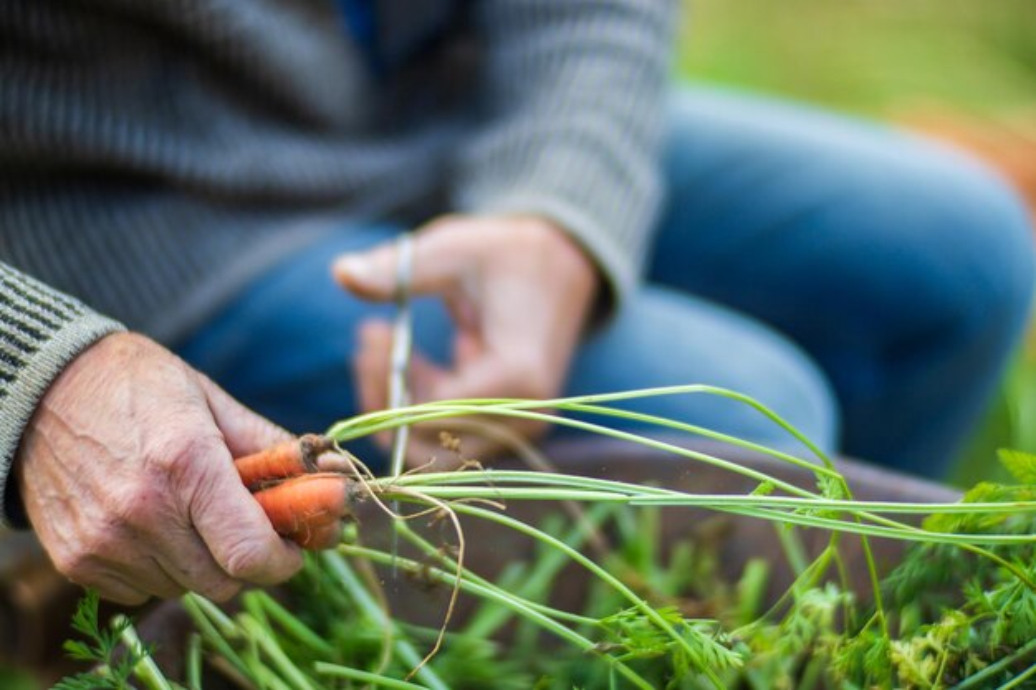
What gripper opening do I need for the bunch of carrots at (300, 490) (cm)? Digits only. 4.7
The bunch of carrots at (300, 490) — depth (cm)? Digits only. 71.9
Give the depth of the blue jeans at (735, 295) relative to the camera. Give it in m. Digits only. 1.201
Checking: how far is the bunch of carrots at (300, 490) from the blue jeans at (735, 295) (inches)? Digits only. 21.5
